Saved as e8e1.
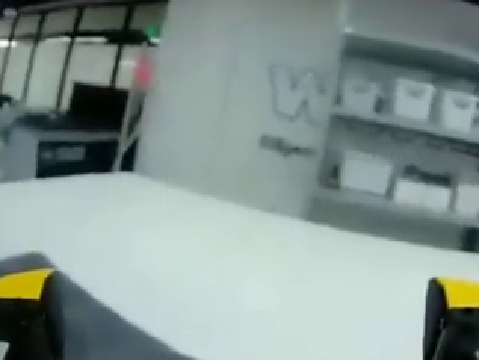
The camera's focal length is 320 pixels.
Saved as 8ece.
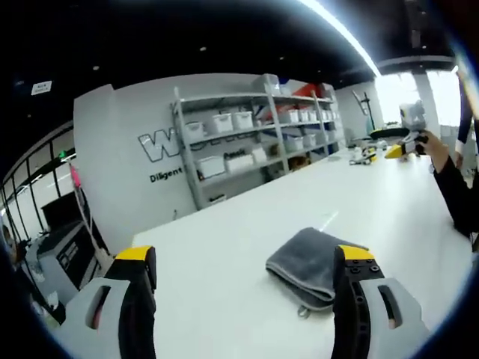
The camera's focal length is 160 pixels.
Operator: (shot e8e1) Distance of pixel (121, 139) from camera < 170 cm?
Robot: no
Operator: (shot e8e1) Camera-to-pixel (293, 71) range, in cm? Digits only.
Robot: 267
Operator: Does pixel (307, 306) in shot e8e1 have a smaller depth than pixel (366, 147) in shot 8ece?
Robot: yes
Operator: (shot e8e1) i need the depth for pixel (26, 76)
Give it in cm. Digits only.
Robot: 425
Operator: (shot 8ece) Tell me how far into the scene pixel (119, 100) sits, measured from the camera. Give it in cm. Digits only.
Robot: 172
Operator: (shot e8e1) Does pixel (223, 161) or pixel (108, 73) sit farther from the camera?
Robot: pixel (108, 73)
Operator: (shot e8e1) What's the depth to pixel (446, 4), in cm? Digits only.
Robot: 216
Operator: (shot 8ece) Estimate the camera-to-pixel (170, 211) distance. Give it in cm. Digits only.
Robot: 229
